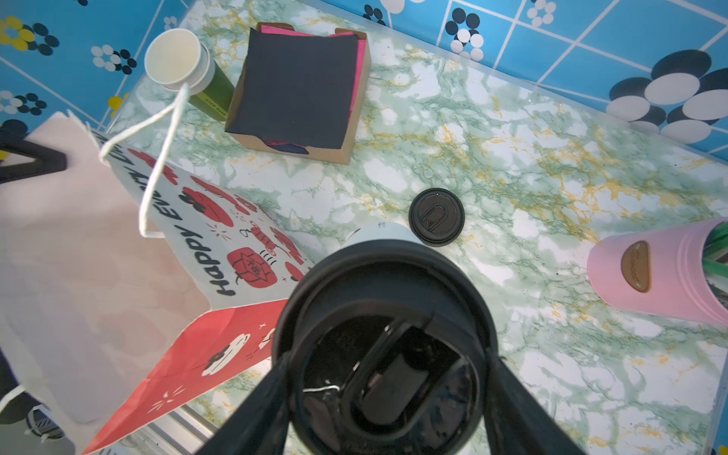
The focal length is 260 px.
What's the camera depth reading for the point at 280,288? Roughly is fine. ~0.24 meters.
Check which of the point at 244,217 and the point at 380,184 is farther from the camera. The point at 380,184.
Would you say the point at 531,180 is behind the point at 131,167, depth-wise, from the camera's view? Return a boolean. True
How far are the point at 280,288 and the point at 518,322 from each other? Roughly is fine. ~0.35 meters.
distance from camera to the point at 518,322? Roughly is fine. ~0.39 meters.
